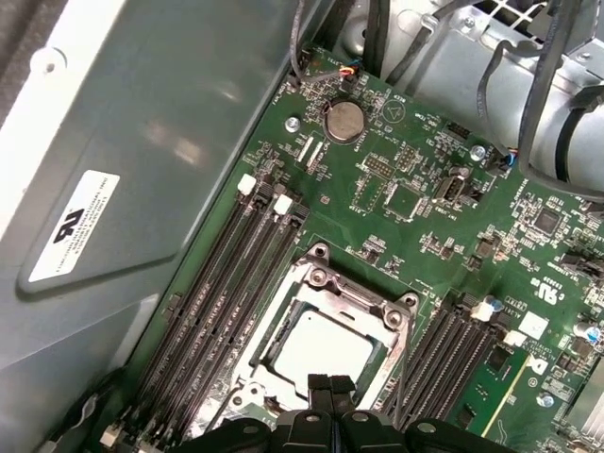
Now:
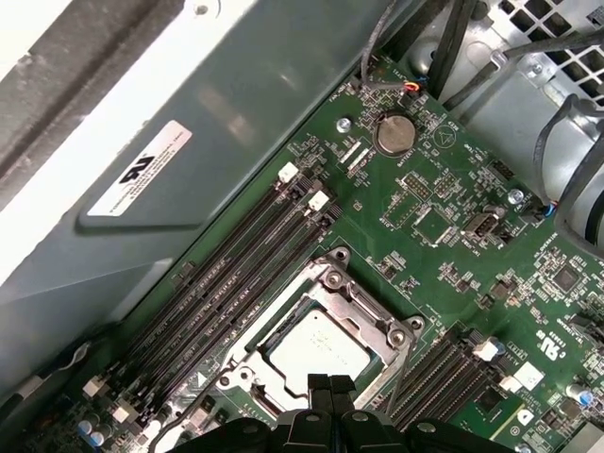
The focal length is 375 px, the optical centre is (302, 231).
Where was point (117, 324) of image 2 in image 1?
[122, 369]
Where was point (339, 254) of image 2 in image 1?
[318, 251]
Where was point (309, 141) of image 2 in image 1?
[262, 148]
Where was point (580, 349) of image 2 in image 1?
[578, 287]
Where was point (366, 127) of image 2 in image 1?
[315, 121]
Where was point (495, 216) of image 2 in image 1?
[460, 177]
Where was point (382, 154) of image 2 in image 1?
[337, 143]
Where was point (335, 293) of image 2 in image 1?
[323, 289]
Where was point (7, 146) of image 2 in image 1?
out of view
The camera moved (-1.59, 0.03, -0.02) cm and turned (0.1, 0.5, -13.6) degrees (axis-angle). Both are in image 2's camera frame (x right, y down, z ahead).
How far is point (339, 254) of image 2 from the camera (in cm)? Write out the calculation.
Match in image 1: (318, 251)
Lens distortion: small
Without the rotation = (318, 251) rotated by (-0.1, -0.5, 13.6) degrees = (310, 254)
Parallax in x = 310 - 339 = -29 px
Pixels from centre = 310 - 302 = 8 px
Depth = (focal length × move right - pixels from centre × move ahead) / parallax = (375 × (-1.59) - 8 × (-0.02)) / (-29) = (-596.25 - (-0.16)) / (-29) = -596.09 / (-29) = 20.6 cm
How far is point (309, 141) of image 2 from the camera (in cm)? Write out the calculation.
Match in image 1: (262, 148)
Lens distortion: small
Without the rotation = (262, 148) rotated by (-0.1, -0.5, 13.6) degrees = (279, 141)
Parallax in x = 279 - 309 = -30 px
Pixels from centre = 279 - 302 = -23 px
Depth = (focal length × move right - pixels from centre × move ahead) / parallax = (375 × (-1.59) - (-23) × (-0.02)) / (-30) = (-596.25 - 0.46) / (-30) = -596.71 / (-30) = 19.9 cm
